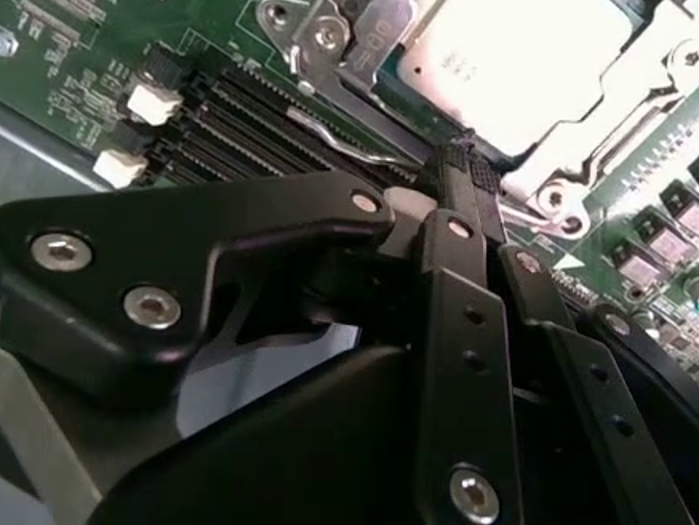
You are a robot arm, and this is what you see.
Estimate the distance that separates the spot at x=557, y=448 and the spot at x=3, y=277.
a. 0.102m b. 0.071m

b

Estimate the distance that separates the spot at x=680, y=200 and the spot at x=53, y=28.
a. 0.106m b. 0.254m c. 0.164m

c

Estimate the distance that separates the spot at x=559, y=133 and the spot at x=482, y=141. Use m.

0.019m

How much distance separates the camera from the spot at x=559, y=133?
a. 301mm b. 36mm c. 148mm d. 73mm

c

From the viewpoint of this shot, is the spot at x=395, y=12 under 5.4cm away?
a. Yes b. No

b

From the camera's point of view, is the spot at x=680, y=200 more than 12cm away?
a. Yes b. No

a

